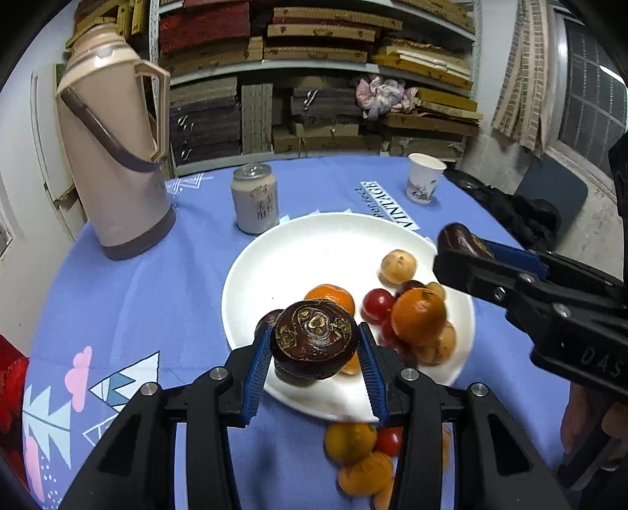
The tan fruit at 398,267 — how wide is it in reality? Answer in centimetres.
About 4.0 centimetres.
